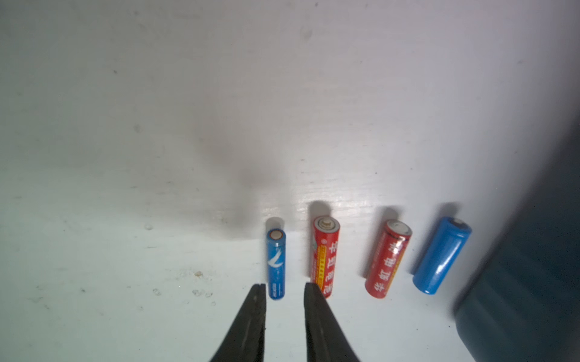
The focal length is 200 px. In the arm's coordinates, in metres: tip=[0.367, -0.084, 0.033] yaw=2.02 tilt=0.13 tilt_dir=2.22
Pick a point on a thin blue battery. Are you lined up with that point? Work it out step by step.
Thin blue battery: pixel (275, 264)
Where the gripper would land: (284, 266)
Error right in the picture ≈ -0.004 m
Error up in the picture ≈ 0.003 m
Picture right, in the arm's axes = (cos(yaw), sin(yaw)) = (cos(2.02), sin(2.02)) = (-0.434, 0.901)
Picture up, in the arm's axes = (-sin(yaw), cos(yaw)) = (-0.901, -0.434)
Move = error right × picture right + error up × picture up = -0.004 × (-0.434, 0.901) + 0.003 × (-0.901, -0.434) = (-0.001, -0.005) m
New position = tip + move = (0.367, -0.084) + (-0.001, -0.005) = (0.366, -0.089) m
Length of the move = √((-0.001)² + (-0.005)²) = 0.005 m
Lined up (within 0.02 m)? 0.005 < 0.02, so yes
